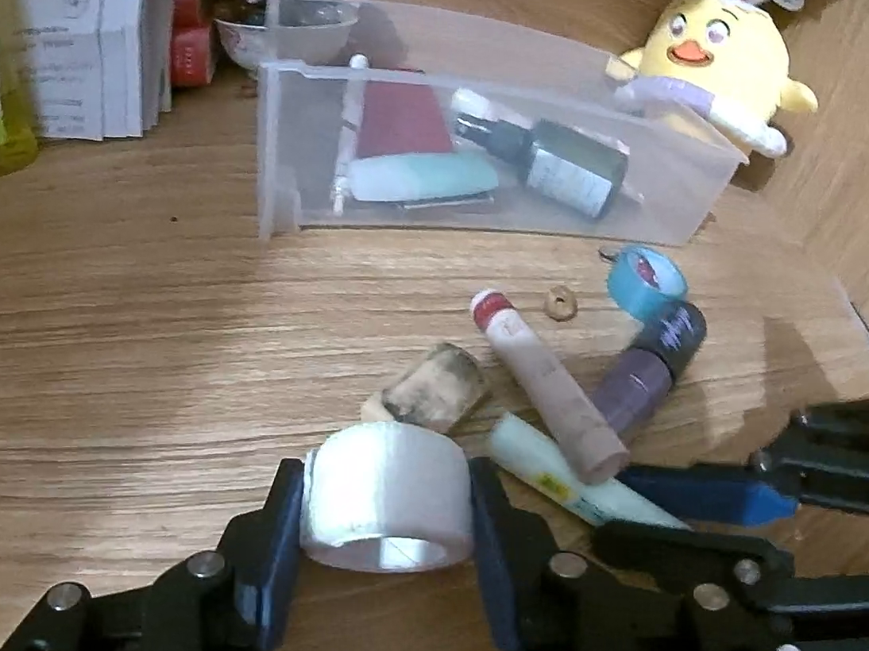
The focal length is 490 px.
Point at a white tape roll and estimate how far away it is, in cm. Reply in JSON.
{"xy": [388, 511], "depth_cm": 9.3}
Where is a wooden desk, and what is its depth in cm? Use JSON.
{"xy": [70, 392], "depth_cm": 13.8}
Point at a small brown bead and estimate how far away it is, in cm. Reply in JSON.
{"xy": [562, 303], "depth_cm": 20.2}
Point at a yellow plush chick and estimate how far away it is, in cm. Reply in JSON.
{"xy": [712, 67], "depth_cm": 29.2}
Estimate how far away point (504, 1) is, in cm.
35.4
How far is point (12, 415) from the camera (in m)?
0.127
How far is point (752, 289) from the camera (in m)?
0.253
